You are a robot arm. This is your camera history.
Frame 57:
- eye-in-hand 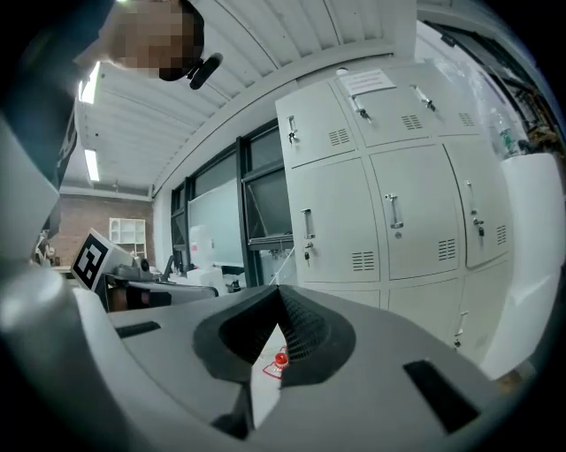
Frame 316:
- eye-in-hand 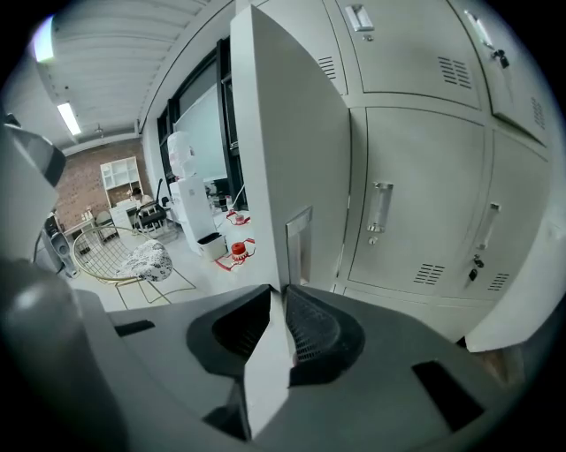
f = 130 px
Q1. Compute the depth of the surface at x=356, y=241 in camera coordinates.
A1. The estimated depth of the surface at x=356, y=241 from the camera is 0.29m.

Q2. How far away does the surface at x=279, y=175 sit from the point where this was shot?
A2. From the viewpoint of this photo, the surface at x=279, y=175 is 0.09m away.

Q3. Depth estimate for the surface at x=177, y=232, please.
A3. The camera is separated from the surface at x=177, y=232 by 2.06m.

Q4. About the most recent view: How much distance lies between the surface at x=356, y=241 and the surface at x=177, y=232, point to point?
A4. The 3D distance between the surface at x=356, y=241 and the surface at x=177, y=232 comes to 2.70m.

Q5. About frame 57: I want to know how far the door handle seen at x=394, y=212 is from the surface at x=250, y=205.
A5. Measured point to point, the door handle seen at x=394, y=212 and the surface at x=250, y=205 are 1.51m apart.

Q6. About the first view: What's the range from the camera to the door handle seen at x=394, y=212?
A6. The depth of the door handle seen at x=394, y=212 is 0.35m.

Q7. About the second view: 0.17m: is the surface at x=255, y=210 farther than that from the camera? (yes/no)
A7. No

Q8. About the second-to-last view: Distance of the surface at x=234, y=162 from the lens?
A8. The camera sees the surface at x=234, y=162 at a depth of 1.94m.

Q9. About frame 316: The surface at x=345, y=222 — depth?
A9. From where the picture was taken, the surface at x=345, y=222 is about 0.29m away.

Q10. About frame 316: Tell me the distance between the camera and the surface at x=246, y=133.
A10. The camera sees the surface at x=246, y=133 at a depth of 0.07m.

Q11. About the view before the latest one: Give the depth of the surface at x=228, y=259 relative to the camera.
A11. The z-distance from the camera to the surface at x=228, y=259 is 1.84m.

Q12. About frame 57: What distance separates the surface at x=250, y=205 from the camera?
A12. Measured from the camera, the surface at x=250, y=205 is 1.66m away.

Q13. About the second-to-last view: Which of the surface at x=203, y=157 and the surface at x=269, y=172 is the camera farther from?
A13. Measured from the camera, the farther of the surface at x=203, y=157 and the surface at x=269, y=172 is the surface at x=203, y=157.

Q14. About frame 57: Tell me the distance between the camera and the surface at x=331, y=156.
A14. The camera is separated from the surface at x=331, y=156 by 0.45m.

